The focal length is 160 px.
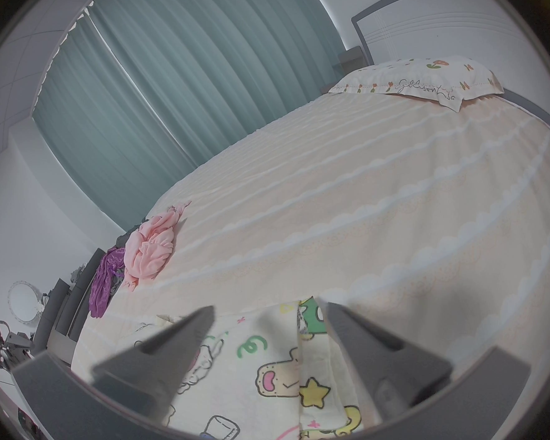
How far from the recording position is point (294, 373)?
80 mm

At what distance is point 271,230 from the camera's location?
0.225 metres

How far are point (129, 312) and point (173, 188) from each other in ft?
3.716

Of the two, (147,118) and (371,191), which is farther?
(147,118)

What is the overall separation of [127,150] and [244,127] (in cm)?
125.9

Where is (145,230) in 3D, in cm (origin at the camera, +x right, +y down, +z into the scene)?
(-34.5, 2.6, 35.5)

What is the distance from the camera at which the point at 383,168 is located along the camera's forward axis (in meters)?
0.200

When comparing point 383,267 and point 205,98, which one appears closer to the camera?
point 383,267

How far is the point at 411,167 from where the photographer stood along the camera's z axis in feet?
0.575

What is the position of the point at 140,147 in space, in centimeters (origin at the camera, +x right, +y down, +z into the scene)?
(-133.3, -74.5, 122.6)

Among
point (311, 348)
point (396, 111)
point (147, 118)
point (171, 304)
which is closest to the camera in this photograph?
point (311, 348)

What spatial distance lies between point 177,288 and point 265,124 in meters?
1.437

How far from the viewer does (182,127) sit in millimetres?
1212

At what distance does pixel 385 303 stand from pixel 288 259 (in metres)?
0.105

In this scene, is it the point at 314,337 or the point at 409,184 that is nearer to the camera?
the point at 314,337

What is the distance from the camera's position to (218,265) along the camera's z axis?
22.5cm

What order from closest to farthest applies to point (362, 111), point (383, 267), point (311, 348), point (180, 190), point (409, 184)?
point (311, 348)
point (383, 267)
point (409, 184)
point (362, 111)
point (180, 190)

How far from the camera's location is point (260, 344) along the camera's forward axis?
9.8 cm

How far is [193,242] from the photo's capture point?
31.7 cm

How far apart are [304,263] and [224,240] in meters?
0.154

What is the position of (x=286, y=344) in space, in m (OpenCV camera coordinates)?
(0.009, 0.087, 0.096)

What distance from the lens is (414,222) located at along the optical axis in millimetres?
131

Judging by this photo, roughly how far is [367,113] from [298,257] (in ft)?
1.480
